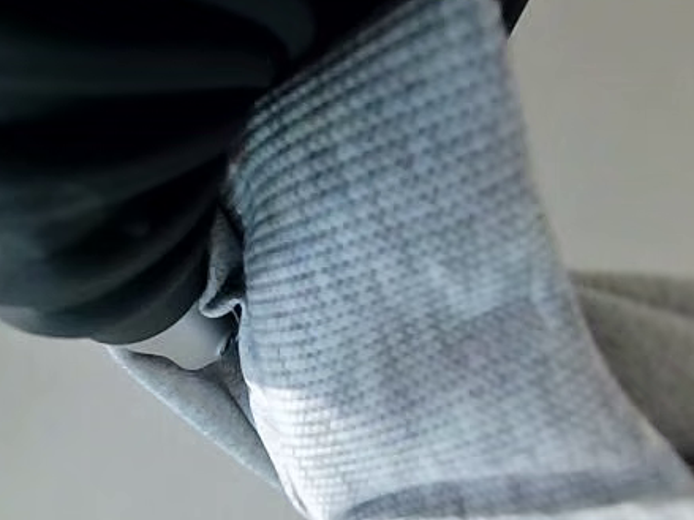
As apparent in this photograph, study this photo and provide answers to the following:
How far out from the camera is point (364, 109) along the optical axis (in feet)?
0.246

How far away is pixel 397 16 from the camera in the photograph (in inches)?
2.77

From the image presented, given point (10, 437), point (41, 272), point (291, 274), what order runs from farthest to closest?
point (10, 437)
point (291, 274)
point (41, 272)

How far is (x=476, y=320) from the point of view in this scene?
83mm

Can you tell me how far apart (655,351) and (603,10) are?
57.3cm

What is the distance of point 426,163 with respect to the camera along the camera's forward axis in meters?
0.076

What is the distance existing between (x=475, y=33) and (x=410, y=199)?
0.078 feet

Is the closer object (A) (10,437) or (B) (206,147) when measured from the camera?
(B) (206,147)

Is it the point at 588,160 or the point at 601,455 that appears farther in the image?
the point at 588,160

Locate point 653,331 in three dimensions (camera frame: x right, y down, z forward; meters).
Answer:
(0.053, 0.012, 0.095)

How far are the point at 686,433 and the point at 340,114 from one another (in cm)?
7.9

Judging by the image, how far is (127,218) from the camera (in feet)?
0.202

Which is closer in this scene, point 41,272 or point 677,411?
point 41,272

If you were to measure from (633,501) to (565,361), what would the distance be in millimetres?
24

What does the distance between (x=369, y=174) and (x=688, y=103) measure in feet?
1.911

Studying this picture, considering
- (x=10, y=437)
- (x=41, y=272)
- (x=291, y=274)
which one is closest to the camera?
(x=41, y=272)

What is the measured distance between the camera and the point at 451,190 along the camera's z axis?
0.077m

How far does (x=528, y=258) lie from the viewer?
0.081 meters

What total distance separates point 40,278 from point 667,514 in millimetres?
96

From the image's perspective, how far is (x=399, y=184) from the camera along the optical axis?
77mm

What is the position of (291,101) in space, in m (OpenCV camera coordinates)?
(-0.009, -0.024, 0.076)

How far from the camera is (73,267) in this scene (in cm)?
6.0

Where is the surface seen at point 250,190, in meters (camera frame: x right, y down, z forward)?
(-0.016, -0.011, 0.081)
